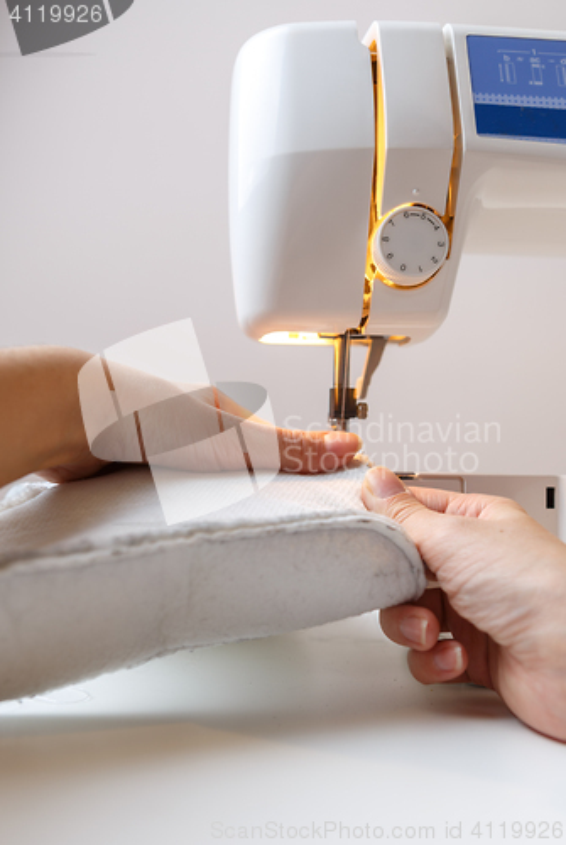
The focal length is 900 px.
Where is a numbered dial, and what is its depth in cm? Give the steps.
Pixel: (409, 245)
Opposite edges: (391, 283), (428, 210)
Span in pixels = sqrt((428 - 391)^2 + (283 - 210)^2) = 82 px
True span ≈ 3.2 cm
Distance = focal length * true span / span in pixels = 900 * 3.2 / 82 = 35.1 cm
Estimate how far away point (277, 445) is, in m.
0.330
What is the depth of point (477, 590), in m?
0.259
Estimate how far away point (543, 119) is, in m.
0.355
